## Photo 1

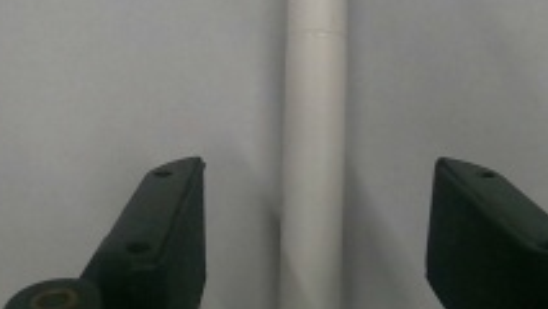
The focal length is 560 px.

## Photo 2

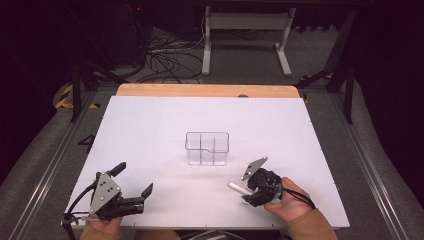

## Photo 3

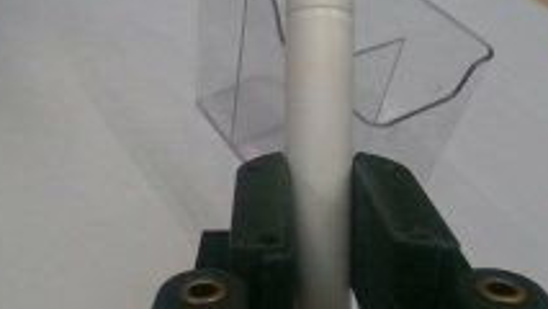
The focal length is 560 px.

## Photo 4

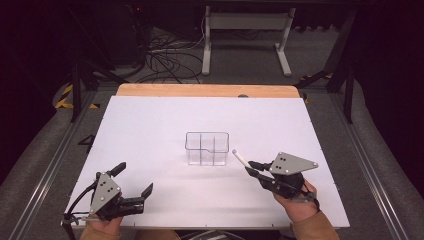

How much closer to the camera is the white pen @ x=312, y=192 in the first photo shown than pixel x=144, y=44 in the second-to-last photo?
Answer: 24.4 cm
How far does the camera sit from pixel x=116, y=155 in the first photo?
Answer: 12.4 cm
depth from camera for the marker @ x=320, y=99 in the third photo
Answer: 8.8 cm
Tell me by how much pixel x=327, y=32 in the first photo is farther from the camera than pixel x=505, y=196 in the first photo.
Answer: 3.5 cm
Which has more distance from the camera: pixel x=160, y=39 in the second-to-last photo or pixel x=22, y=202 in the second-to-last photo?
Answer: pixel x=160, y=39 in the second-to-last photo
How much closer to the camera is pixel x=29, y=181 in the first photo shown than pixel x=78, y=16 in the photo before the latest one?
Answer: 24.7 cm
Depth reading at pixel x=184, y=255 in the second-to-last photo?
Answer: 25.2 cm
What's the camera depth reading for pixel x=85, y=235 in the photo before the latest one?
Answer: 25.1 cm
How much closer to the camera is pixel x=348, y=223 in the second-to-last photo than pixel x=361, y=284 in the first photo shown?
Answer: 2.9 cm
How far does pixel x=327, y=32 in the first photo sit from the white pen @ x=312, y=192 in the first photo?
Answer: 3.4 cm
